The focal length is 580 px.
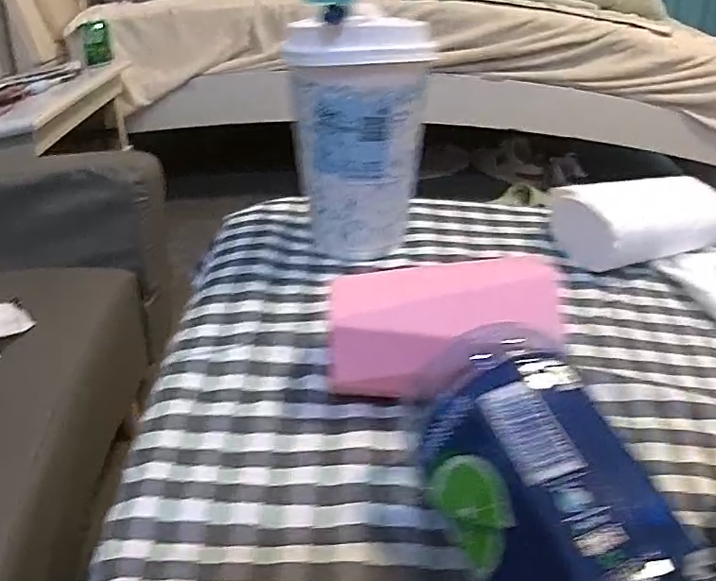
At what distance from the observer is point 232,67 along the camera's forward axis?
1406mm

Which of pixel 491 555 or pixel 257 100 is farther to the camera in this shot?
pixel 257 100

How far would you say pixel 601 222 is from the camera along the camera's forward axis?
351 mm

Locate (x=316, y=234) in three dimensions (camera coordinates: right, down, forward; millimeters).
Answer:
(-26, -36, 372)

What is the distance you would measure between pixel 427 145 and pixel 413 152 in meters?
1.521

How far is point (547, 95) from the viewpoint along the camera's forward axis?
1414 millimetres

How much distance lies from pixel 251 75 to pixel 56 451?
1.149 m

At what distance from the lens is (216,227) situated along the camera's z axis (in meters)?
1.440

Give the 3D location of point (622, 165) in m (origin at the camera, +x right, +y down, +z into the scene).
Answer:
(0.913, -0.477, 1.867)

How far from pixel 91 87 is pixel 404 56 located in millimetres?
1057

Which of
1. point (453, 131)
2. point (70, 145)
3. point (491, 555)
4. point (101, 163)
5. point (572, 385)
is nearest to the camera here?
point (491, 555)

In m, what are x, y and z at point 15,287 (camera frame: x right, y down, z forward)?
(-0.477, -0.027, 0.722)

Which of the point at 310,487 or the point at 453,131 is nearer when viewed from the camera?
the point at 310,487

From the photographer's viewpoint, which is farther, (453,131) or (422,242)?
(453,131)

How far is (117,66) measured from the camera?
124.8 centimetres

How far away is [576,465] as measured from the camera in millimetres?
152

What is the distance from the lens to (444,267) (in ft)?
0.822

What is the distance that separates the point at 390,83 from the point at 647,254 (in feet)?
0.680

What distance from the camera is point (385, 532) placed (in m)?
0.200

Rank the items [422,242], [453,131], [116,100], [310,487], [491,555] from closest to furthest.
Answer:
[491,555] → [310,487] → [422,242] → [116,100] → [453,131]

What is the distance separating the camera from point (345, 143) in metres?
0.320

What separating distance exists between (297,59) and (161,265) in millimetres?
603

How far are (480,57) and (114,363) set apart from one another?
115.2 cm
